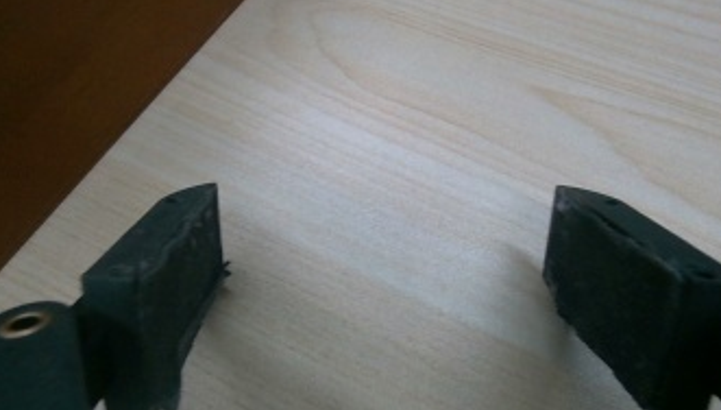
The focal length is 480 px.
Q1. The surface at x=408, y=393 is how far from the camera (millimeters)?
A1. 96 millimeters from the camera.

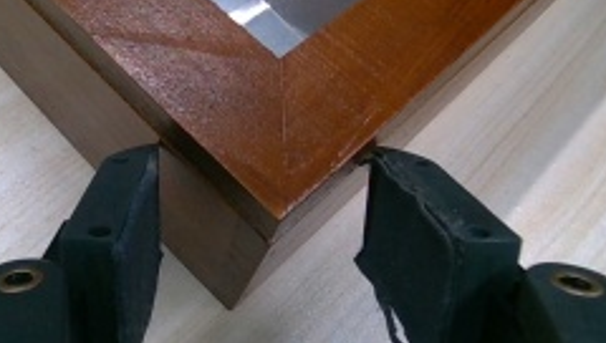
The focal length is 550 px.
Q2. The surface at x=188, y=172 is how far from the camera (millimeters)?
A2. 88 millimeters from the camera.

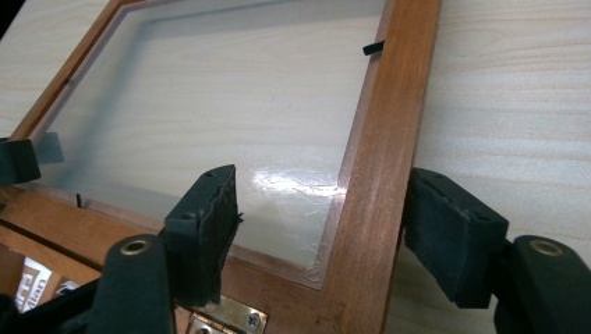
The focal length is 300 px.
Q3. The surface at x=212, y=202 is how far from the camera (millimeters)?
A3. 75 millimeters from the camera.

